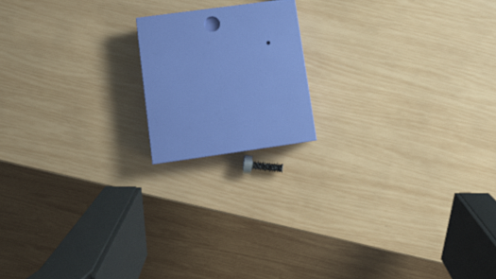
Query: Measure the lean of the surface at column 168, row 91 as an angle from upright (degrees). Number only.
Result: 90
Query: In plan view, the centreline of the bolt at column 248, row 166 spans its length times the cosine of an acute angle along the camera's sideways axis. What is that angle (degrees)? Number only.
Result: 6
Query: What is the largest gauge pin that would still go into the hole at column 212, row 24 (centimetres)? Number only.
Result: 1.6
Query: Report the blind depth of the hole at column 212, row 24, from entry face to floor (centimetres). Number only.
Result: 0.5
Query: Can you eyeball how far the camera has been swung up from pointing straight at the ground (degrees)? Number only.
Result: 2
